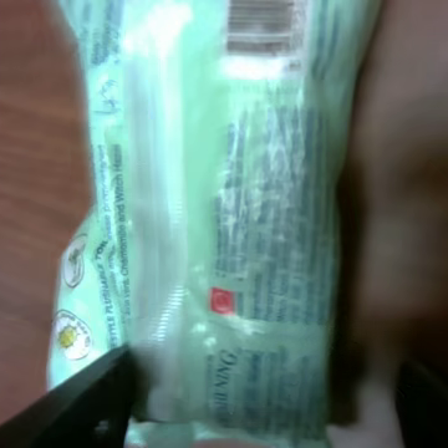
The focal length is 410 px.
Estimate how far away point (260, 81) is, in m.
0.077
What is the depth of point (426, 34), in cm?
9.0
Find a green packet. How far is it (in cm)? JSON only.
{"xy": [199, 263], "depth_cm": 8.2}
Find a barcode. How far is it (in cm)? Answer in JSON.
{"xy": [265, 31], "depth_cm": 7.6}
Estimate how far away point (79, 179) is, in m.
0.128
